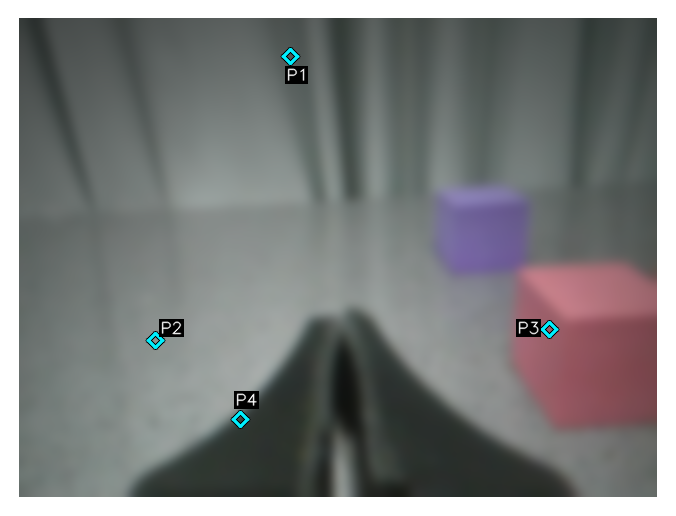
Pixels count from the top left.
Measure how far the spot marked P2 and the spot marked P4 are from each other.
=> About 286 millimetres.
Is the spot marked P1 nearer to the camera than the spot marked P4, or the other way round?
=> The spot marked P4.
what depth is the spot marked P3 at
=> About 231 millimetres.
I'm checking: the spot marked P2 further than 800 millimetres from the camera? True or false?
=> False.
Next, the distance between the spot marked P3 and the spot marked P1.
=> About 493 millimetres.
